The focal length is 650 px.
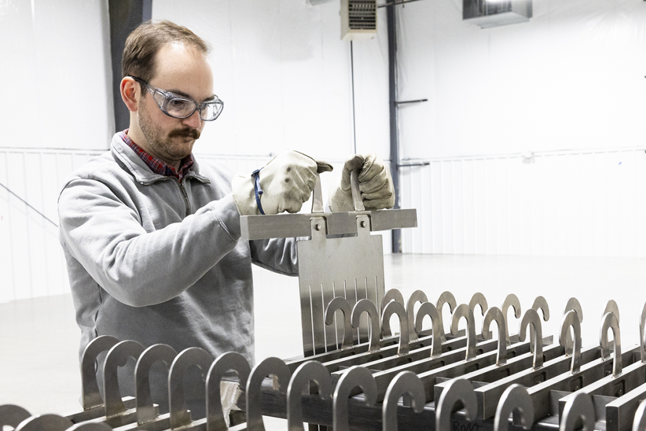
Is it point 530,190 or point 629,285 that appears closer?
point 629,285

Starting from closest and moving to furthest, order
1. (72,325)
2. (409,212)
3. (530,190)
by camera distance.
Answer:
(409,212)
(72,325)
(530,190)

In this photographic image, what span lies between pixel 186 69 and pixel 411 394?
841mm

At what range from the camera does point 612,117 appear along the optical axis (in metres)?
7.73

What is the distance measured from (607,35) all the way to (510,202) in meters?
2.34

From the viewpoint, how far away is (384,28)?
9273 mm

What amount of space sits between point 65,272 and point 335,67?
14.3 feet

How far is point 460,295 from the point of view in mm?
5105

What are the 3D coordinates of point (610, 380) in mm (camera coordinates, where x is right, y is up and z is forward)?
(333, -191, 747)

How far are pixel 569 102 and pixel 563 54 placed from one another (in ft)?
1.98

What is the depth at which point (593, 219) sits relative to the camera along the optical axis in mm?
7953

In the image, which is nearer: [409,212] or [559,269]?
[409,212]

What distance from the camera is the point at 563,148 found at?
8.12 meters

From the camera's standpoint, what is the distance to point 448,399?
0.61 metres

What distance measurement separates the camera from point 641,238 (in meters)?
7.68

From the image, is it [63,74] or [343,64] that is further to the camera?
[343,64]

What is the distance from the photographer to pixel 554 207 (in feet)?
27.0

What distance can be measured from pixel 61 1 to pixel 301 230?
226 inches

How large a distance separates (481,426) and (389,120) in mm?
8909

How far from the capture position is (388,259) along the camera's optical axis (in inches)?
338

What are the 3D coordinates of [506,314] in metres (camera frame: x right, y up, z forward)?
(0.30, -0.16, 1.05)

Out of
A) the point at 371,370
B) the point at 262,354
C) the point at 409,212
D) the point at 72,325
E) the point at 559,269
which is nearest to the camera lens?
the point at 371,370

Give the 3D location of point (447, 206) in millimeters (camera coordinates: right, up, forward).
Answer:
(1762, 125, 9141)
